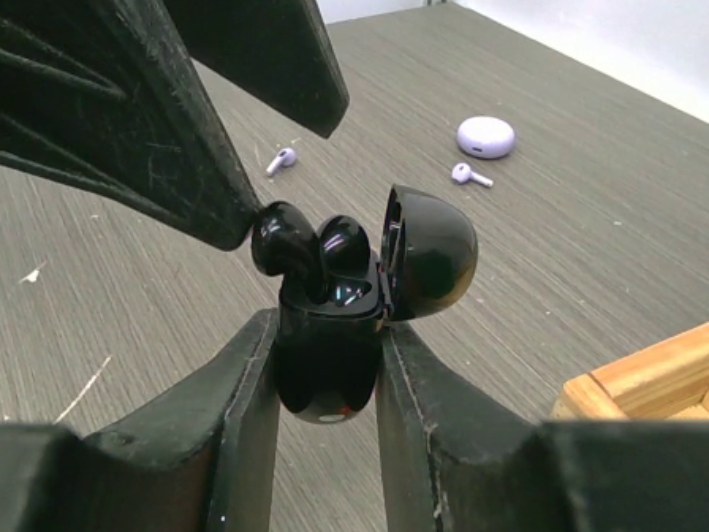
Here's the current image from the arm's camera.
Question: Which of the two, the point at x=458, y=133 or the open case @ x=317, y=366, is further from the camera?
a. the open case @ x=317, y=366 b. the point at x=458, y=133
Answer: b

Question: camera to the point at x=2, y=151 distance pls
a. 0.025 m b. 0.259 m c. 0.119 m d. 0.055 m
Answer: c

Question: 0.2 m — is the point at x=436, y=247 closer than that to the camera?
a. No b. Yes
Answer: b

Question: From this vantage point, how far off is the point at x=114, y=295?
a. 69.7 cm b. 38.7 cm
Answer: b

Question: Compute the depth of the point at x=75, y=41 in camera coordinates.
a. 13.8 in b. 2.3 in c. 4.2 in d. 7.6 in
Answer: c

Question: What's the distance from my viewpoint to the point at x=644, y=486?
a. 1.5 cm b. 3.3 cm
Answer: b

